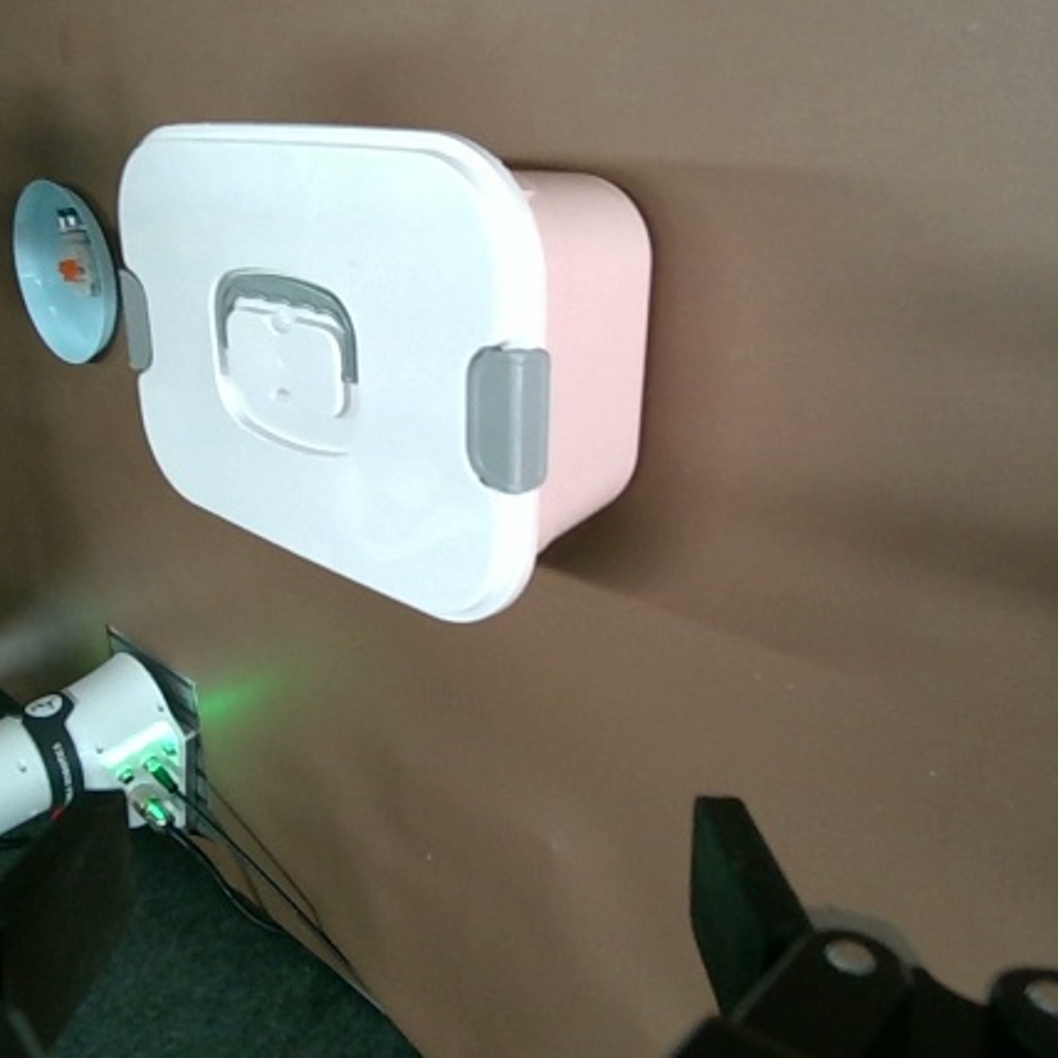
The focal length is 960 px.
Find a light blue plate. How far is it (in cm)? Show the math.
Position in the image: (65, 265)
Edges: (43, 181), (87, 359)
Size in pixels = sqrt((87 - 43)^2 + (359 - 181)^2) = 183 px
True size: about 18.0 cm
Distance from the camera = focal length * true size / size in pixels = 960 * 18.0 / 183 = 94.4 cm
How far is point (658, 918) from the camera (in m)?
0.655
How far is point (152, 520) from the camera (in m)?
1.005
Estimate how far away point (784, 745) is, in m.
0.551
